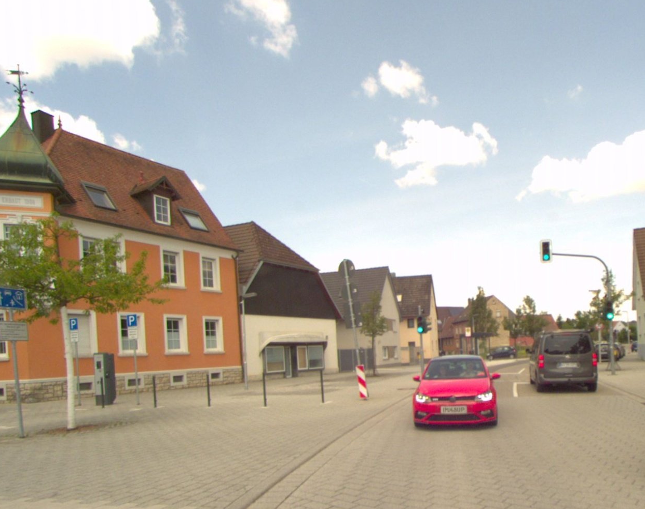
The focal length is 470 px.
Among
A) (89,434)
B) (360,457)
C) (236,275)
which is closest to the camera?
(360,457)

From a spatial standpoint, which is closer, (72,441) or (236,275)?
(72,441)

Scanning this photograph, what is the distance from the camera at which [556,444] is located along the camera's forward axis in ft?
22.5

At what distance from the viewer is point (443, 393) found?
8.46 meters

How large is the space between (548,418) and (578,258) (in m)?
13.1

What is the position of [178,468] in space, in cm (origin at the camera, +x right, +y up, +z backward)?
(-210, -321, -721)

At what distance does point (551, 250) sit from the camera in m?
20.5

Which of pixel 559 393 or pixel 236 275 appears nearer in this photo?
pixel 559 393

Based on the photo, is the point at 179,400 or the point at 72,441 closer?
the point at 72,441

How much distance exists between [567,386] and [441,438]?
6266mm

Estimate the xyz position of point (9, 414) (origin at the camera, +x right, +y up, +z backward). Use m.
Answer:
(-10.11, -5.47, -17.60)

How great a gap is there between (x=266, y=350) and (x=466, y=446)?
75.2ft

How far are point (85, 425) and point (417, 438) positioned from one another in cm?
942

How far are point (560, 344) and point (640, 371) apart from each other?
1170cm

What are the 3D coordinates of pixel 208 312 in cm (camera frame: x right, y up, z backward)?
(-576, -324, -2716)

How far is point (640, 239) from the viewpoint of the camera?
31.4m

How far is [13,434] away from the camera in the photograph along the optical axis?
12.8 meters

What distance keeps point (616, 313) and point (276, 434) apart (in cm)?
2049

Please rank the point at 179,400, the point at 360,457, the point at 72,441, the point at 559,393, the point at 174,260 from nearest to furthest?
the point at 360,457 → the point at 72,441 → the point at 559,393 → the point at 179,400 → the point at 174,260

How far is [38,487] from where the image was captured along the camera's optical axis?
682 centimetres

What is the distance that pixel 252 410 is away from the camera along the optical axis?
1420cm

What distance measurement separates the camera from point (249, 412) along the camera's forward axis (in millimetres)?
13755

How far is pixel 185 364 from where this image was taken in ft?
83.3
